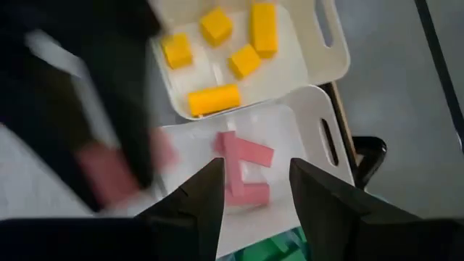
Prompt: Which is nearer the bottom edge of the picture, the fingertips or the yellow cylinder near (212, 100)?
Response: the fingertips

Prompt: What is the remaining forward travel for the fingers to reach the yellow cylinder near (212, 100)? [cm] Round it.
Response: about 18cm

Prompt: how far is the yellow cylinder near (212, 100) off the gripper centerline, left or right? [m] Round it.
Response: 0.03m left

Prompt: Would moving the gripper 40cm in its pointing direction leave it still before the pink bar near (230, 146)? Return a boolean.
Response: false

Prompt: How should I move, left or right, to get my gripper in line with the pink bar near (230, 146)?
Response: left

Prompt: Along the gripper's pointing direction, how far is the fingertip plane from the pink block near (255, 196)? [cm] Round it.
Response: about 16cm

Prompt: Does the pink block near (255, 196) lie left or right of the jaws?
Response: right

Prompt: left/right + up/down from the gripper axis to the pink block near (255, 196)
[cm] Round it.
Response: 2cm right, 13cm down

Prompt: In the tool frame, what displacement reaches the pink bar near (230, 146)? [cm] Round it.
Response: 1cm left, 7cm down, 18cm forward

